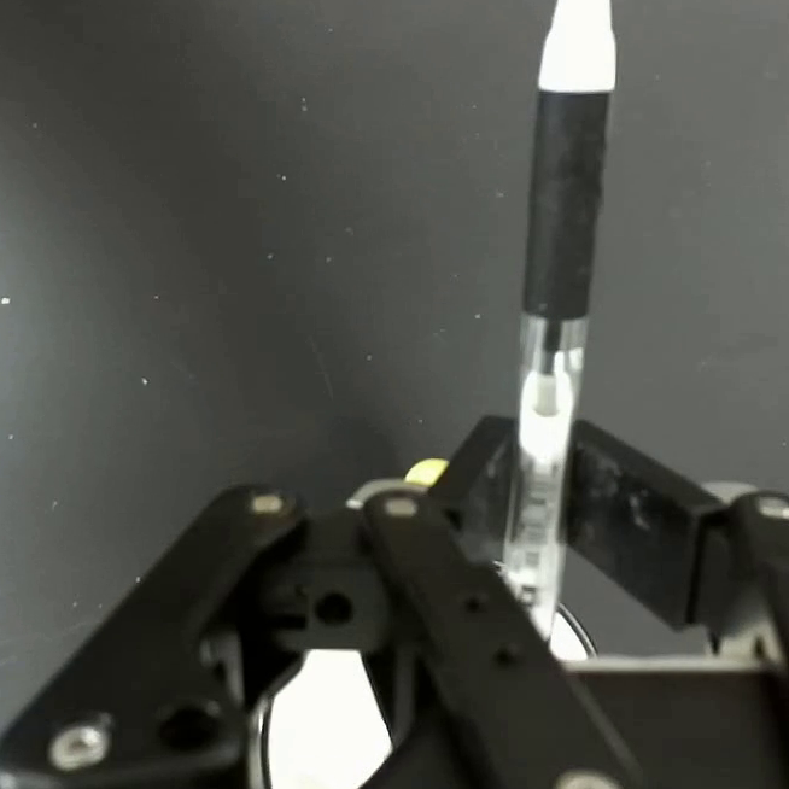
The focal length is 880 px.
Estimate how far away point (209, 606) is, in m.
0.10
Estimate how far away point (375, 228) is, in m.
0.37
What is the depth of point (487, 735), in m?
0.08
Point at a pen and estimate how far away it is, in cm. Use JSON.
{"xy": [579, 64], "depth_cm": 13.2}
